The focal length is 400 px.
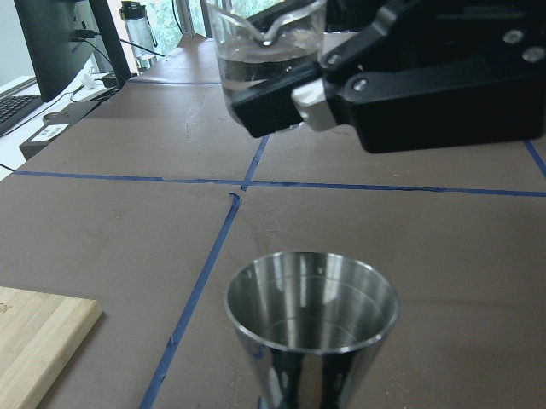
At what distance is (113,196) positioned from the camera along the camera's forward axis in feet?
1.860

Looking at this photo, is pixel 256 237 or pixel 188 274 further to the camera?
pixel 256 237

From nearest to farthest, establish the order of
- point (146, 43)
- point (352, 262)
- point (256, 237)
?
point (352, 262) → point (256, 237) → point (146, 43)

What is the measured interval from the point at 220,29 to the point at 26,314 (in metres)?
0.359

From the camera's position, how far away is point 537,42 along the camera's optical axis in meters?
0.103

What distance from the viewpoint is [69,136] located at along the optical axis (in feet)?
2.439

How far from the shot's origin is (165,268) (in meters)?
0.440

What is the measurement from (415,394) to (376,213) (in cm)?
22.7

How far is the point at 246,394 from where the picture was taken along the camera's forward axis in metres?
0.318

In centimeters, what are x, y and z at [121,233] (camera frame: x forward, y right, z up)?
(49.9, -19.1, -3.3)

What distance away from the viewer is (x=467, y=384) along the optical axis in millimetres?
308

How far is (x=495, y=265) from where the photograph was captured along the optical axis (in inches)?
15.78

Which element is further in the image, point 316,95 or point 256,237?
point 256,237

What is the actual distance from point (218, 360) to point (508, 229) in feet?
1.120

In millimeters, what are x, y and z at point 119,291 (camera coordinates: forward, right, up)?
(418, -163, -90)

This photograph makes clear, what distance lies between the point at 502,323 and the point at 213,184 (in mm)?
387

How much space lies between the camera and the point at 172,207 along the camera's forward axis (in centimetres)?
53.3

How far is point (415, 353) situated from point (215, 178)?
361mm

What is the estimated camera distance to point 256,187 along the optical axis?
0.555m

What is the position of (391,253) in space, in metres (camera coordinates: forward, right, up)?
(0.428, 0.127, -0.051)

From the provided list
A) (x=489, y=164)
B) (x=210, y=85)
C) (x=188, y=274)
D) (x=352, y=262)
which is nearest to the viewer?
(x=352, y=262)

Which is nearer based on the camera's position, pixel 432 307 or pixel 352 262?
pixel 352 262

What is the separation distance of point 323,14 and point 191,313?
0.313 metres
